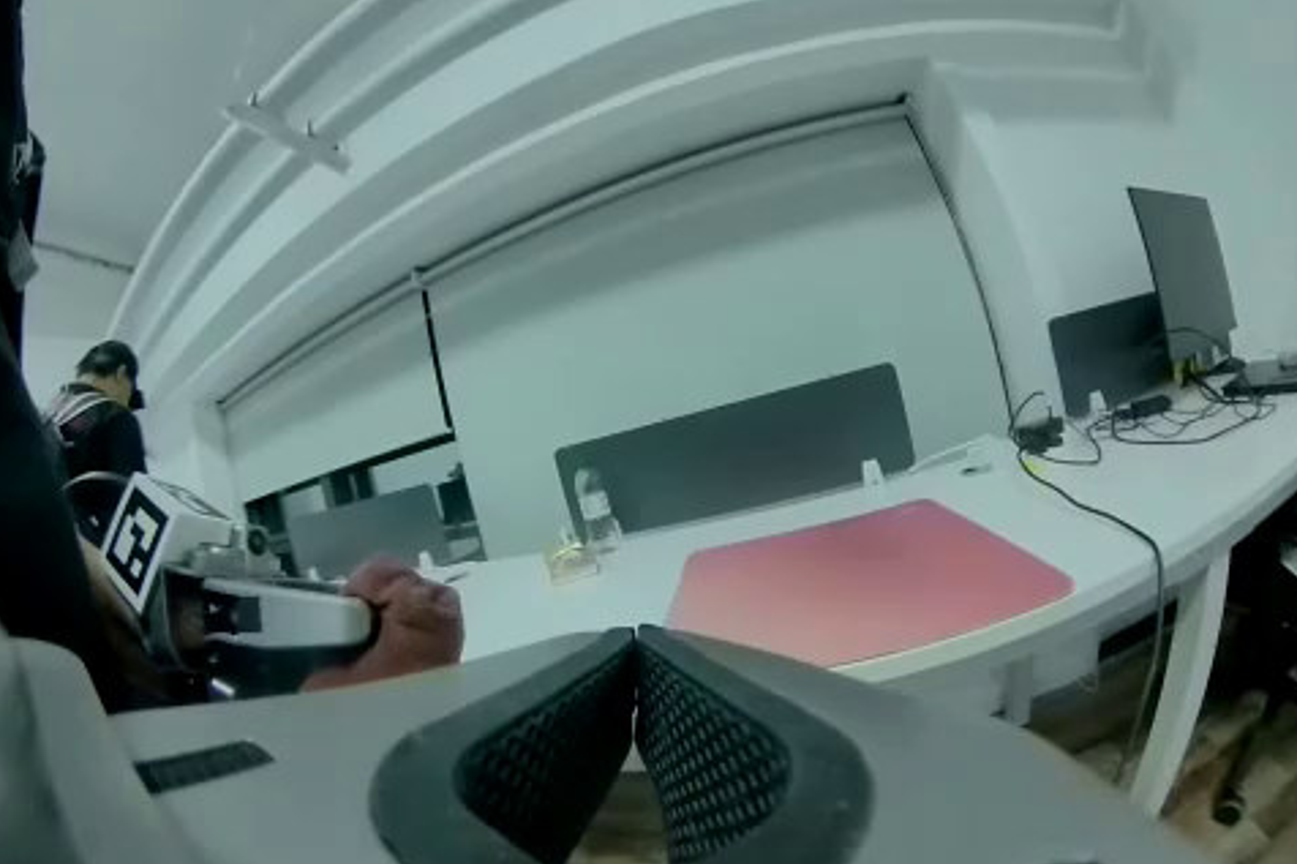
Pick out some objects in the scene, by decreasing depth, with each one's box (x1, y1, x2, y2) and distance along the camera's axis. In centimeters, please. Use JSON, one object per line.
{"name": "white roller blind", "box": [223, 300, 447, 502], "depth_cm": 150.5}
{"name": "dark gray desk divider", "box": [289, 485, 450, 578], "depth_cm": 111.3}
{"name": "white roller blind", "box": [433, 120, 1005, 556], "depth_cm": 107.9}
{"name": "clear plastic bottle", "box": [575, 466, 621, 553], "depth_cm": 89.7}
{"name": "dark gray desk divider", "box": [556, 362, 916, 531], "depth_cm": 85.3}
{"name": "pink desk mat", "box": [668, 499, 1071, 665], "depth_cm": 42.3}

